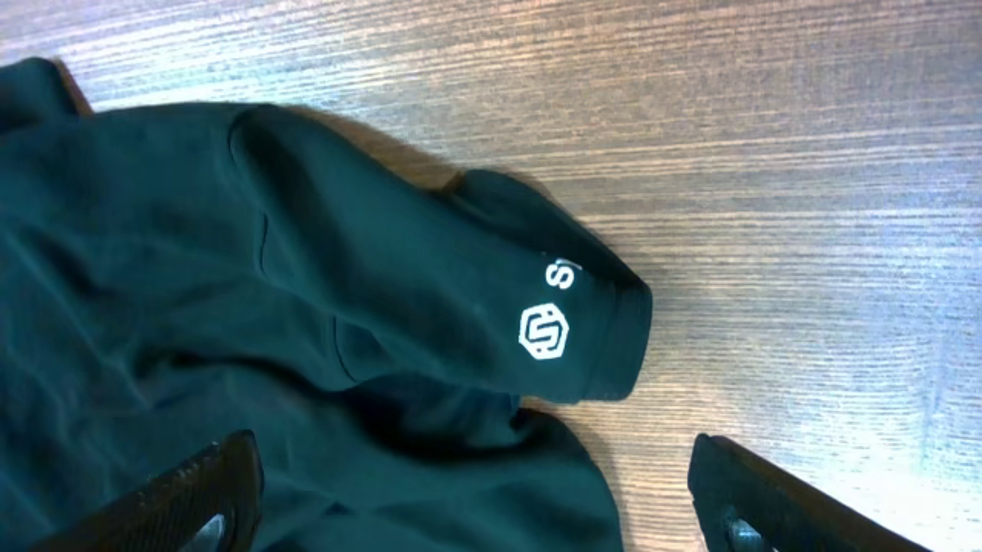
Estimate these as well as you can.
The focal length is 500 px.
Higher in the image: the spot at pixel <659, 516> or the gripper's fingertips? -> the gripper's fingertips
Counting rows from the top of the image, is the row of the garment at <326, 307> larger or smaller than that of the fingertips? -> smaller
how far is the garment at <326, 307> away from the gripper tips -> 11 cm
